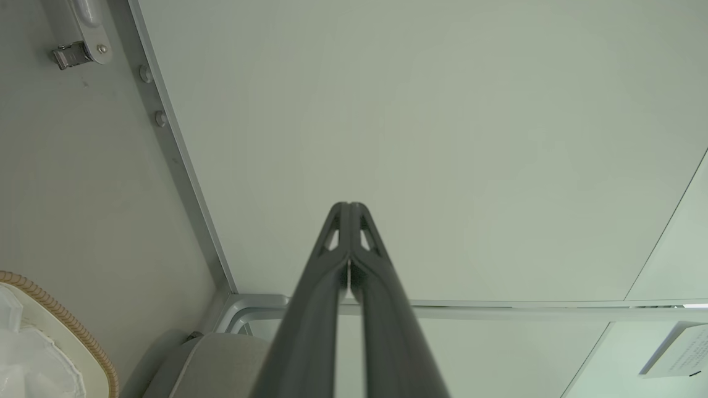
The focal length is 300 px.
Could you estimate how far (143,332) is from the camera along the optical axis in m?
0.62

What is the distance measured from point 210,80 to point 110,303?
47.5 cm

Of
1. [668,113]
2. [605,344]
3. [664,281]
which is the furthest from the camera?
[605,344]

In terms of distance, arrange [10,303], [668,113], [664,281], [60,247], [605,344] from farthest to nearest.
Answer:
[605,344] > [664,281] > [668,113] > [60,247] > [10,303]

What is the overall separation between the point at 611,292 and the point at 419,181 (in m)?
0.61

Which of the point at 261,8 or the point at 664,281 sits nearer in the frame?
the point at 261,8

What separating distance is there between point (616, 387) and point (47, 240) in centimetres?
156.6

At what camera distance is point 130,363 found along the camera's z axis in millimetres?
584

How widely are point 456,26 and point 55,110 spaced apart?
67.2cm

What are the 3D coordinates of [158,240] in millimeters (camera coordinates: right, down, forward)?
(-455, 97, 676)

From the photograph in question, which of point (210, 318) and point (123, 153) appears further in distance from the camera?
point (210, 318)

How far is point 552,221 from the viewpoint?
2.255 feet

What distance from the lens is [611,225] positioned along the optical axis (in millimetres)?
678

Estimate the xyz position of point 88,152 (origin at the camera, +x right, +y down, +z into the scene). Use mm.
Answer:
(-471, -84, 499)

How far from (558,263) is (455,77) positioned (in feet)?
1.75

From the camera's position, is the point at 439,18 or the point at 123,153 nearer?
the point at 439,18

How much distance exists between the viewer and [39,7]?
1.330ft

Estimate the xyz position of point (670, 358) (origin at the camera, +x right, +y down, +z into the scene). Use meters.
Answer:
(0.964, 0.487, 0.897)

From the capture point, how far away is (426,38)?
0.52 metres

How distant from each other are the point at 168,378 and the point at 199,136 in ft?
1.75

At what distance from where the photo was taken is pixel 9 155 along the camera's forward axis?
37.4 centimetres

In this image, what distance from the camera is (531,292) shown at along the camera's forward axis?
817mm

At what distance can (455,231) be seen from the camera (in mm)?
732
